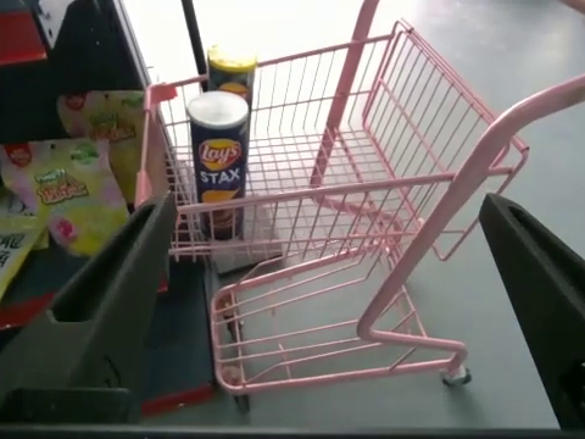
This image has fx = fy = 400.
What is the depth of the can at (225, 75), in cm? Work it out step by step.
Physical span: about 6.3 cm
Endpoints: (208, 73), (254, 79)
Span in the image = sqrt((254 - 208)^2 + (79 - 73)^2) = 46 px
Depth = focal length * physical span / span in the image = 400 * 6.3 / 46 = 54.8 cm
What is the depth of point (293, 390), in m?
1.045
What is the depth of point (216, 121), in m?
0.435
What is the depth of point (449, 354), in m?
1.065
